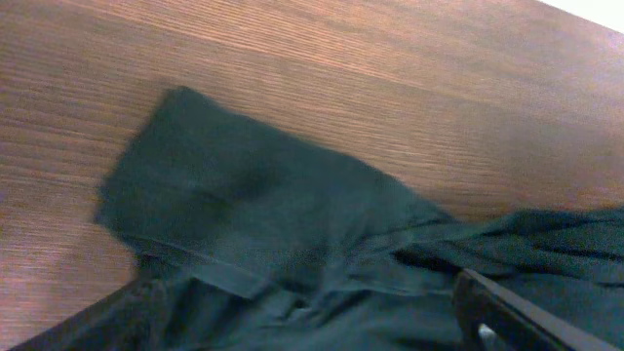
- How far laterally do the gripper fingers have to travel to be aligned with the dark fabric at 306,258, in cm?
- Looks like 0.3cm left.
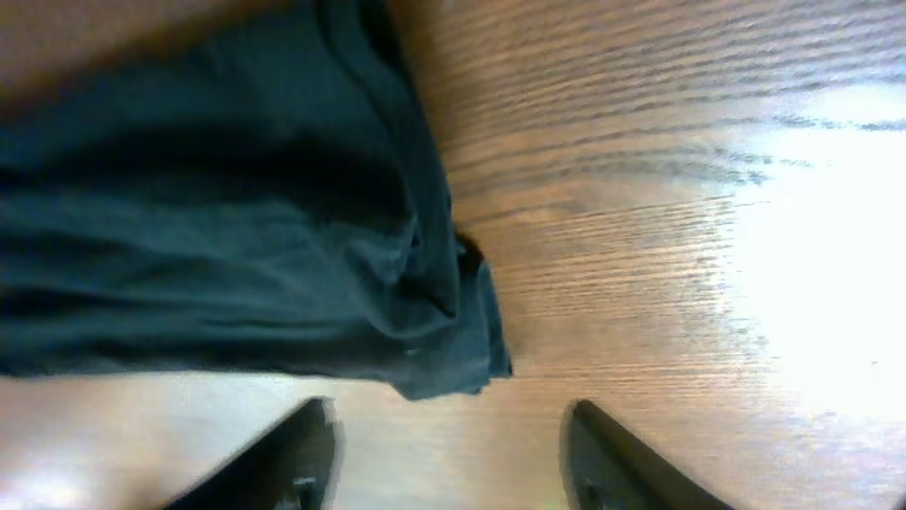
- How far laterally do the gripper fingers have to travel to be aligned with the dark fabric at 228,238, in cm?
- Looks like 7.2cm left.
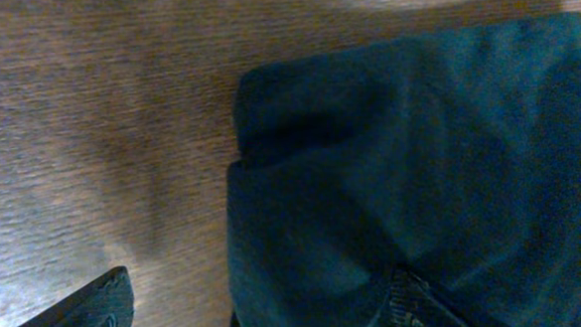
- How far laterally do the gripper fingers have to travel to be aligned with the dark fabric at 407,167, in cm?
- Looks like 5.9cm right.
